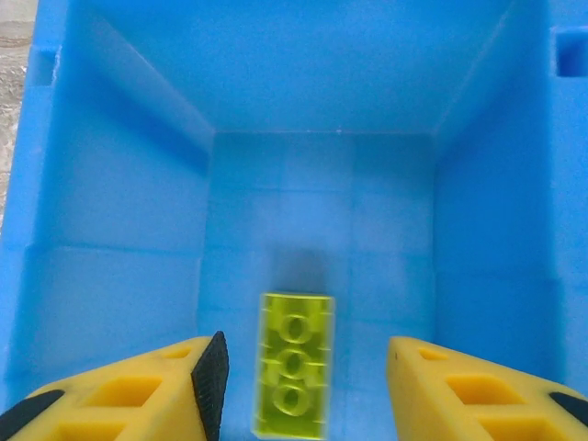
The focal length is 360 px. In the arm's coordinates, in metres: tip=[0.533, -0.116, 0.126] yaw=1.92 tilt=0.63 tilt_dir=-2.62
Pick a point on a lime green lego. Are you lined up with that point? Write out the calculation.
Lime green lego: at (297, 322)
Going straight down, the gripper lands at: (322, 326)
Gap right in the picture: about -0.012 m
Gap up in the picture: about 0.001 m
Picture right, in the arm's axes = (cos(yaw), sin(yaw)) = (cos(1.92), sin(1.92)) = (-0.342, 0.940)
Picture up, in the arm's axes = (-sin(yaw), cos(yaw)) = (-0.940, -0.342)
Move = gap right * picture right + gap up * picture up = -0.012 * (-0.342, 0.940) + 0.001 * (-0.940, -0.342) = (0.003, -0.012) m
Goal = tip + move = (0.533, -0.116) + (0.003, -0.012) = (0.536, -0.128) m
Length of the move = sqrt(0.003^2 + (-0.012)^2) = 0.012 m
Lined up (within 0.02 m)? 0.012 < 0.02, so yes
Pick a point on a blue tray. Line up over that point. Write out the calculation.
Blue tray: at (380, 155)
Going straight down, the gripper lands at: (322, 326)
Gap right in the picture: about 0.031 m
Gap up in the picture: about 0.087 m
Picture right, in the arm's axes = (cos(yaw), sin(yaw)) = (cos(1.92), sin(1.92)) = (-0.342, 0.940)
Picture up, in the arm's axes = (-sin(yaw), cos(yaw)) = (-0.940, -0.342)
Move = gap right * picture right + gap up * picture up = 0.031 * (-0.342, 0.940) + 0.087 * (-0.940, -0.342) = (-0.092, -0.001) m
Goal = tip + move = (0.533, -0.116) + (-0.092, -0.001) = (0.441, -0.117) m
Length of the move = sqrt((-0.092)^2 + (-0.001)^2) = 0.092 m
Already lined up (within 0.02 m)? 0.092 >= 0.02, so no
